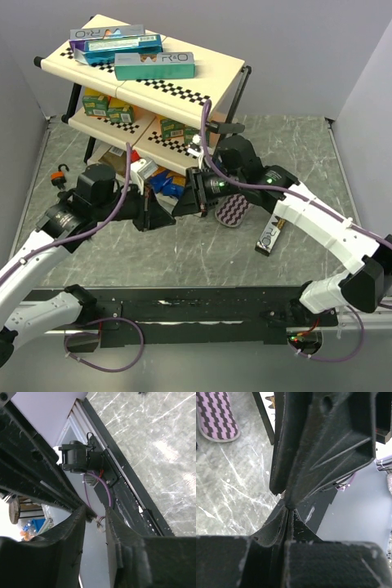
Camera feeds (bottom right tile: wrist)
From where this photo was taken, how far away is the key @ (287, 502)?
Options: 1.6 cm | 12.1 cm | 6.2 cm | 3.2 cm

12.1 cm

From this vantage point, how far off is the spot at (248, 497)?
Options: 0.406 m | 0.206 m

0.406 m

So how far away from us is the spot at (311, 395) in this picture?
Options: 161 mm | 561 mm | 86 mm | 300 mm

86 mm

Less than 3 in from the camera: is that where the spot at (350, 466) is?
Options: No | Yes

No

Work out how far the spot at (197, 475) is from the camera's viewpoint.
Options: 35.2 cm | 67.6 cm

35.2 cm

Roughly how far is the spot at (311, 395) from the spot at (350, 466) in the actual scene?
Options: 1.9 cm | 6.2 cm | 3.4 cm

6.2 cm

